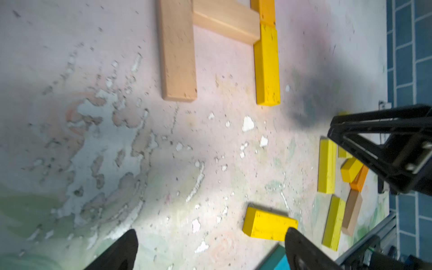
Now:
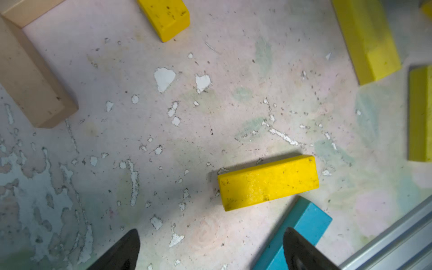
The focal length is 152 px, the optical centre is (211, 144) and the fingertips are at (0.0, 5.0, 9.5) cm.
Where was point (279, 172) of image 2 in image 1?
[282, 222]
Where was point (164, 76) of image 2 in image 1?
[248, 122]
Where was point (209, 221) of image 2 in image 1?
[229, 241]
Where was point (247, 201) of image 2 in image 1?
[263, 234]
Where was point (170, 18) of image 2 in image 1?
[272, 99]
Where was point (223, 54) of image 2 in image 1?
[277, 133]
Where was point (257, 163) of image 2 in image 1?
[269, 210]
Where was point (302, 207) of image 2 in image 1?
[280, 254]
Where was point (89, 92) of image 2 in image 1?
[204, 97]
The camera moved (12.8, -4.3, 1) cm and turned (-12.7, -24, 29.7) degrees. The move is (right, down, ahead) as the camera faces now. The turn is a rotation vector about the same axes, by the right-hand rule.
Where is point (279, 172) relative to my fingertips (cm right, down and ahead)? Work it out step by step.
In image 1: (282, 222)
Lens distortion: small
Without the rotation = (282, 222) rotated by (12.7, 24, -29.7) degrees = (410, 129)
Parallax in x = 410 - 279 = 131 px
Pixels from centre = 410 - 211 = 199 px
Depth = (focal length * move right - pixels from centre * move ahead) / parallax = (152 * 12.8 - 199 * 1) / 131 = (1945.6 - 199) / 131 = 1746.6 / 131 = 13.3 cm
Right of the camera = (x - centre x) * depth / focal length = (279 - 211) * 13.3 / 152 = 6.0 cm
Down from the camera = (y - centre y) * depth / focal length = (172 - 144) * 13.3 / 152 = 2.5 cm
From the fingertips = (right, down, depth) - fingertips = (6.0, 2.5, 13.3) - (0.0, 5.0, 9.5) = (6.0, -2.5, 3.8) cm
If I closed now, would that point be between the fingertips? no
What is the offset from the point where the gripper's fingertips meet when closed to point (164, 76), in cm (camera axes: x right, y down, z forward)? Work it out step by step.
In image 1: (248, 122)
Lens distortion: small
Without the rotation = (248, 122) rotated by (12.7, 24, -29.7) degrees = (299, 38)
Parallax in x = 299 - 164 = 135 px
Pixels from centre = 299 - 211 = 88 px
Depth = (focal length * move right - pixels from centre * move ahead) / parallax = (152 * 12.8 - 88 * 1) / 135 = (1945.6 - 88) / 135 = 1857.6 / 135 = 13.8 cm
Right of the camera ≈ -4.3 cm
Down from the camera ≈ -5.8 cm
From the fingertips = (right, down, depth) - fingertips = (-4.3, -5.8, 13.8) - (0.0, 5.0, 9.5) = (-4.3, -10.8, 4.3) cm
If I closed now, would that point be between the fingertips? no
